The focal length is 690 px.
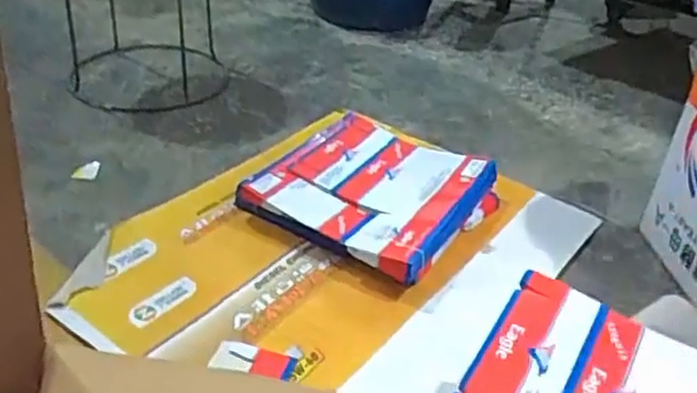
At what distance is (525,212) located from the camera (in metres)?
1.21

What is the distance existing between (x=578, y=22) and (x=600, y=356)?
5.012ft

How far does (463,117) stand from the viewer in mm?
1485

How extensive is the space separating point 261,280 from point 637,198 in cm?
71.8

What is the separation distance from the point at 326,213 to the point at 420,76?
24.59 inches

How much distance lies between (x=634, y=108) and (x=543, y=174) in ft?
1.54

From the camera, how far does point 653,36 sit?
1.90 metres

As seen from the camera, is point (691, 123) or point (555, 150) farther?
point (555, 150)

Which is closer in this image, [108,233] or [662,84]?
[108,233]

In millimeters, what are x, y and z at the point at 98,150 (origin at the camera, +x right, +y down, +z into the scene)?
(-449, -82, 1246)

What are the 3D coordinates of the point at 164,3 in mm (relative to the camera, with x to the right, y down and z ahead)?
(-459, -481, 1726)

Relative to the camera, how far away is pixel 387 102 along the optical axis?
4.940ft

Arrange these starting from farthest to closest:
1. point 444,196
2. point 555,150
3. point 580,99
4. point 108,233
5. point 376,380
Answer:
point 580,99 > point 555,150 > point 444,196 > point 108,233 > point 376,380

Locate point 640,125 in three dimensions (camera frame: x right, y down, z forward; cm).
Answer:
(65.9, -16.0, 156.3)

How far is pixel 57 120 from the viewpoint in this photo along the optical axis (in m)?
1.31

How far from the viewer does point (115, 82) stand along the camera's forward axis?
1445 millimetres

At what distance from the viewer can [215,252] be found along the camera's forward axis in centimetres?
108.4

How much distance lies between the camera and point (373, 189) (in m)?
1.14

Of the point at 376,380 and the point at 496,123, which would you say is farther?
the point at 496,123

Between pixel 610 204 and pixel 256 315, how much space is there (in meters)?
0.69

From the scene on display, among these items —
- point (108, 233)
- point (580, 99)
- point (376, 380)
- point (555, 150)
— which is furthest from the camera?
point (580, 99)

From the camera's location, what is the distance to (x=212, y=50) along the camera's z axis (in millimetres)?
1625

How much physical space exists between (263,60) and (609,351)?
114.1cm
